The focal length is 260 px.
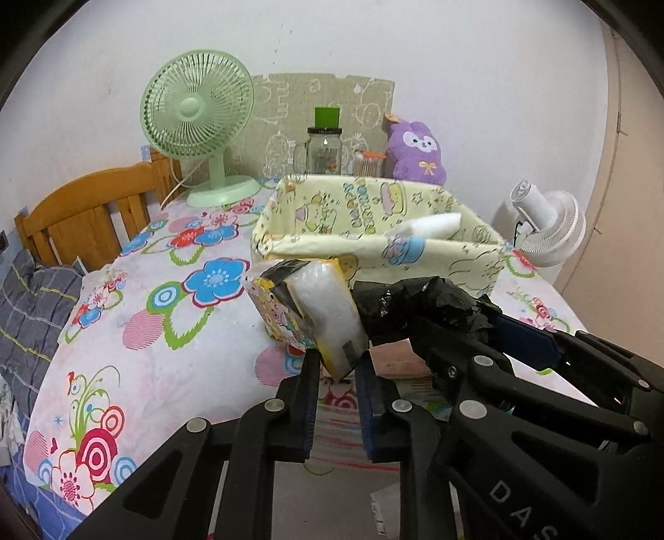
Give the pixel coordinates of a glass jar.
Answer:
(324, 150)

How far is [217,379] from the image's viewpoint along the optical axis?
0.179m

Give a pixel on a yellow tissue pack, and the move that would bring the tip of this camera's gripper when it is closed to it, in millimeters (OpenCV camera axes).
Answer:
(319, 307), offset (-5, -29, -38)

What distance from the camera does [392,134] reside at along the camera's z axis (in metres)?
0.526

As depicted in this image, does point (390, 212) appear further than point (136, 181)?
No

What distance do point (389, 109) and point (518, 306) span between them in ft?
1.827

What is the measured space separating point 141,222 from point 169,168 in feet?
0.671

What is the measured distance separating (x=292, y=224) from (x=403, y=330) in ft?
0.678

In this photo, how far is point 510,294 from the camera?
277mm

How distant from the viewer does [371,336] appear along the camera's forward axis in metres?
0.110

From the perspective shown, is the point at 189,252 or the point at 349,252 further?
the point at 189,252

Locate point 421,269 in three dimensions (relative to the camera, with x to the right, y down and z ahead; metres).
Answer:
(0.062, -0.015, 0.173)

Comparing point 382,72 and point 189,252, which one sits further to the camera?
point 382,72

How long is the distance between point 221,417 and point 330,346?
0.121 m

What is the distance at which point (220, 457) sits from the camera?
61mm

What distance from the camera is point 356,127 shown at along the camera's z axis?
0.550 meters

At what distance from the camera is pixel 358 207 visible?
0.287 meters

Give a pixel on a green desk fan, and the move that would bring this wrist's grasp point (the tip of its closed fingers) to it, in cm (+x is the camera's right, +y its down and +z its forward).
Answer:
[194, 121], offset (-23.1, -31.5, 17.6)

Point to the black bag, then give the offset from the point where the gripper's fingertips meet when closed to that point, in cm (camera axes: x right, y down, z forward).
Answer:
[415, 299], offset (3.4, -3.1, -2.8)

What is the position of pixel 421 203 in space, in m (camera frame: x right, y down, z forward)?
(0.105, -0.106, 0.286)

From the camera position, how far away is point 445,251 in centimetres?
16.2
